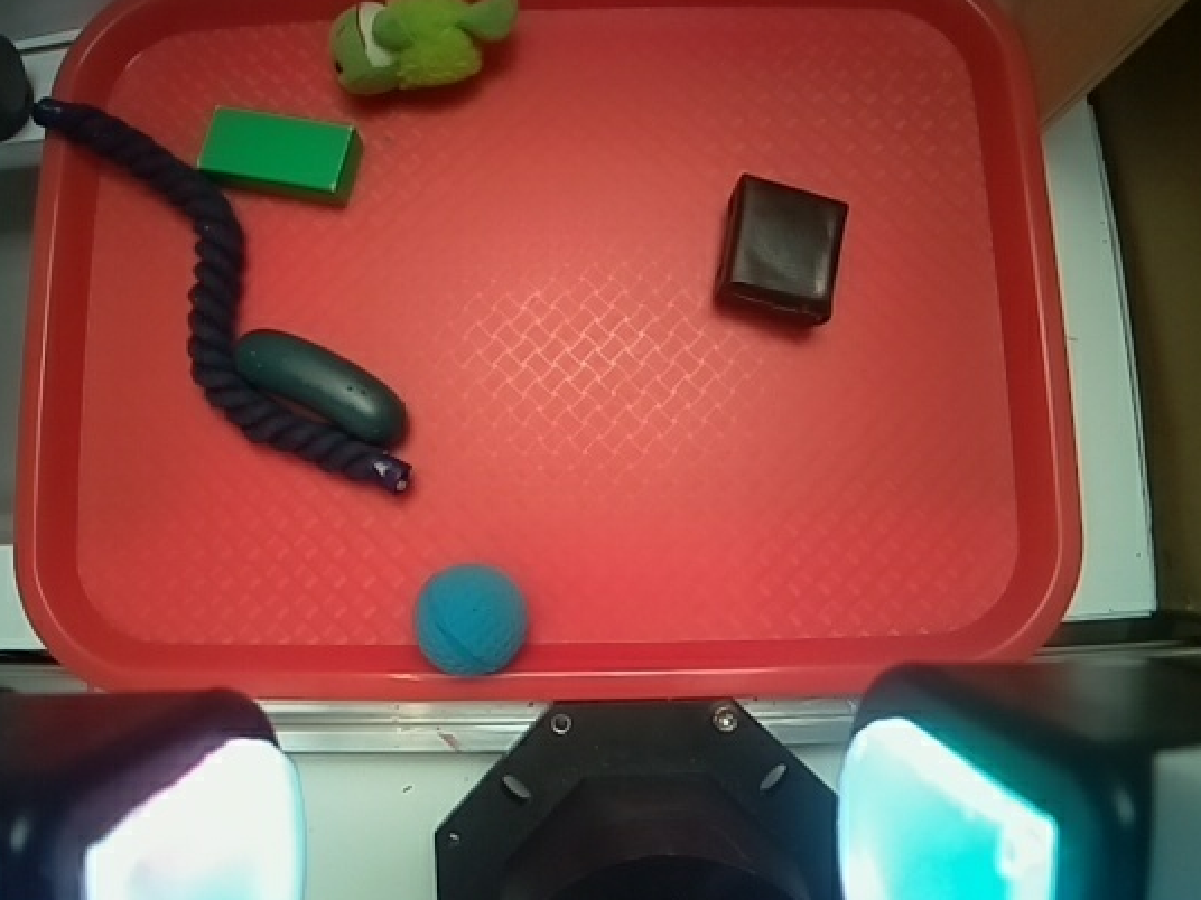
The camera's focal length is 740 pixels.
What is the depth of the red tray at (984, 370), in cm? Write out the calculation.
True span: about 41.4 cm
Edges: (27, 330), (1060, 320)
Span in the image = sqrt((1060 - 27)^2 + (330 - 320)^2) = 1033 px
Distance = focal length * true span / span in the image = 740 * 41.4 / 1033 = 29.7 cm
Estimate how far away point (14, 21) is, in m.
0.319
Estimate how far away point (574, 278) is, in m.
0.299
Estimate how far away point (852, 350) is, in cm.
29.2
